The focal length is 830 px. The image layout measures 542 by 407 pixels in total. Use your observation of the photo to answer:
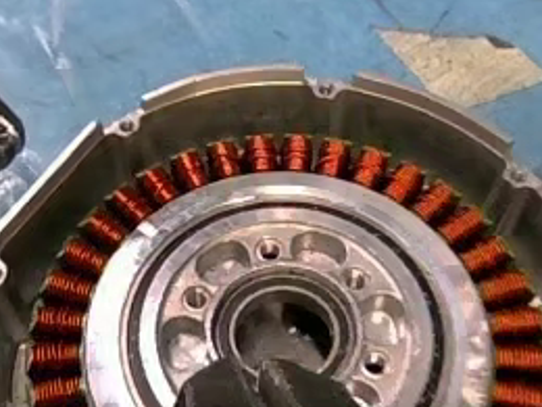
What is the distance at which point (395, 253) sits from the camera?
13.3cm

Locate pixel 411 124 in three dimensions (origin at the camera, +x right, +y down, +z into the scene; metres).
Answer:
(0.023, -0.013, 0.146)

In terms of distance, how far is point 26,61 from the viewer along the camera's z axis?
0.194 m

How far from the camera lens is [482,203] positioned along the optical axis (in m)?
0.142

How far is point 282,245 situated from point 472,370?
34 millimetres

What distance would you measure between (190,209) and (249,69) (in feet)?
0.086

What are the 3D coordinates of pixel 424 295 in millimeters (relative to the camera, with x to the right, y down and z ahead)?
(23, 14, 129)

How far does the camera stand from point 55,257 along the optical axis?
5.27 inches

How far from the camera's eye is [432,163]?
14.6 centimetres

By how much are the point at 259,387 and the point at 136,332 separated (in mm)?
39

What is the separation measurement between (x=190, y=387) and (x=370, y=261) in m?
0.051

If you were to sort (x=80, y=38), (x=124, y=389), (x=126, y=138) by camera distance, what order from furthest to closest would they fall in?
(x=80, y=38) > (x=126, y=138) > (x=124, y=389)

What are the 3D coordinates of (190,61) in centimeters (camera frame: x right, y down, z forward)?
(-1.9, -3.3, 19.6)

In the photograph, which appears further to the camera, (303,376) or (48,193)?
(48,193)

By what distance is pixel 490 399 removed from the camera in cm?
12.1

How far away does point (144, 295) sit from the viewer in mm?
127

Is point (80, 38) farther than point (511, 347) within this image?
Yes

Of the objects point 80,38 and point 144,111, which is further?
point 80,38

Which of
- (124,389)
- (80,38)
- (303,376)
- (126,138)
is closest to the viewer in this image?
(303,376)

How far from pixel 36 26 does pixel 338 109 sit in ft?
0.298

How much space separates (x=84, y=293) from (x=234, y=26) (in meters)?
0.095

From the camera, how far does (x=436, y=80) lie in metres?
0.193

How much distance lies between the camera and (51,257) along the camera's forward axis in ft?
0.438
